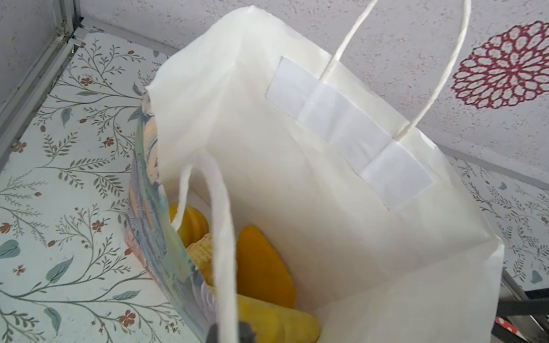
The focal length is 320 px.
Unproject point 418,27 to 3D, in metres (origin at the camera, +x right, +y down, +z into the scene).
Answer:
(0.219, -0.211, 0.522)

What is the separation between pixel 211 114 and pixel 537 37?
21.51 inches

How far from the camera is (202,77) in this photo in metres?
0.211

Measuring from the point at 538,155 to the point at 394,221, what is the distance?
687mm

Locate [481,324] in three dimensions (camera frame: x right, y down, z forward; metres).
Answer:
(0.106, 0.074, 0.184)

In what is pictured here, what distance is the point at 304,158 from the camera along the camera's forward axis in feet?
0.821

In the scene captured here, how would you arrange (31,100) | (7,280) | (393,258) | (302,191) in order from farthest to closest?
(31,100), (7,280), (302,191), (393,258)

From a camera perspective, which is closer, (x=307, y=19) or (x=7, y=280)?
(x=7, y=280)

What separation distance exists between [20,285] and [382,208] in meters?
0.355

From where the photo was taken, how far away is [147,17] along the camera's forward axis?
1.671 feet

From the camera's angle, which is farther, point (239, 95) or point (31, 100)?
point (31, 100)

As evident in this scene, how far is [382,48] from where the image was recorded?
0.554 metres

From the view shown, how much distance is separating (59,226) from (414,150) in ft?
1.204

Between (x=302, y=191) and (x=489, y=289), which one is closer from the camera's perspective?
(x=489, y=289)

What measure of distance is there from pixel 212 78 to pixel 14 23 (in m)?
0.372

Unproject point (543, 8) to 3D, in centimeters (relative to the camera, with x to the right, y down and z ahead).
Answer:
(37.3, -21.7, 49.4)

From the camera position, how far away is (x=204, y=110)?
23.7cm

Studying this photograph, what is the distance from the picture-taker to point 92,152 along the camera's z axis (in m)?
0.399

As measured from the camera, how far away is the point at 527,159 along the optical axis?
29.56 inches

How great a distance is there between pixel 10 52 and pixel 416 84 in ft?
2.143

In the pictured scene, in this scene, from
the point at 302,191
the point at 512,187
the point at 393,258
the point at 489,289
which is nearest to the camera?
the point at 489,289

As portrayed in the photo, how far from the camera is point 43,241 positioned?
331 mm

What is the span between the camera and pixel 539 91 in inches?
24.03
